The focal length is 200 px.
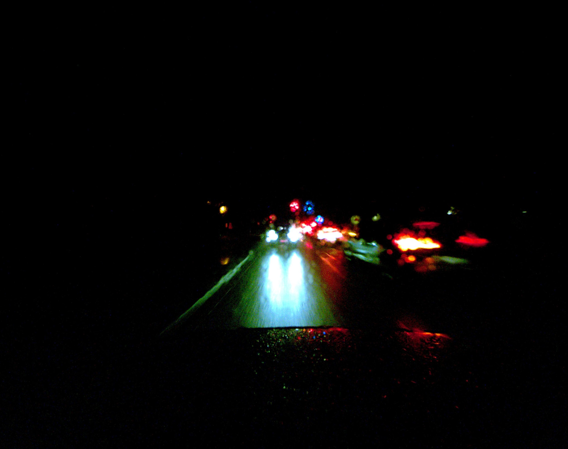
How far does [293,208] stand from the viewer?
162 feet

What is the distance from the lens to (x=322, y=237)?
13620mm

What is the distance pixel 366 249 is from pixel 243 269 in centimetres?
462

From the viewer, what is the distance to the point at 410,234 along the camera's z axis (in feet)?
16.0

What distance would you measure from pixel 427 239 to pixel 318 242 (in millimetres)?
9347

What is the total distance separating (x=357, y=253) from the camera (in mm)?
7110

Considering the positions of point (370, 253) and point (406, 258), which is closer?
point (406, 258)

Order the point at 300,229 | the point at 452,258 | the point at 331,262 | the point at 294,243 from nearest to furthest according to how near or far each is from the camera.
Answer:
the point at 452,258, the point at 331,262, the point at 294,243, the point at 300,229

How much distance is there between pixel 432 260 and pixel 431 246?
30 centimetres

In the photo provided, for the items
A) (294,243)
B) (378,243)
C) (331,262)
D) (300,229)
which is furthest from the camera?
(300,229)

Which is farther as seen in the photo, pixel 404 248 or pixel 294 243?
pixel 294 243

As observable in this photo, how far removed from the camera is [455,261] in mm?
4211

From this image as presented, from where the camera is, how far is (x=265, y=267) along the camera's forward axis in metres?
8.04

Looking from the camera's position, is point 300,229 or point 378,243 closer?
point 378,243

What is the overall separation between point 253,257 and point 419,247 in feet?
25.8

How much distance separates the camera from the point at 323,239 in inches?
535

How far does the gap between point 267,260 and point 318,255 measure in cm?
276

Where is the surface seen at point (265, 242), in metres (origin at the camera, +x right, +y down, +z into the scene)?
(-1.80, 1.40, 17.79)

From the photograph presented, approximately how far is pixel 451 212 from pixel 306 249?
66.4 m

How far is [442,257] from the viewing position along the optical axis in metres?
4.19

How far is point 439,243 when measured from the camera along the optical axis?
4183 millimetres

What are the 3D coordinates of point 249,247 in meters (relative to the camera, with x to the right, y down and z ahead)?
(-2.59, 1.52, 14.44)

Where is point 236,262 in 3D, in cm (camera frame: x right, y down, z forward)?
(-209, 154, 865)
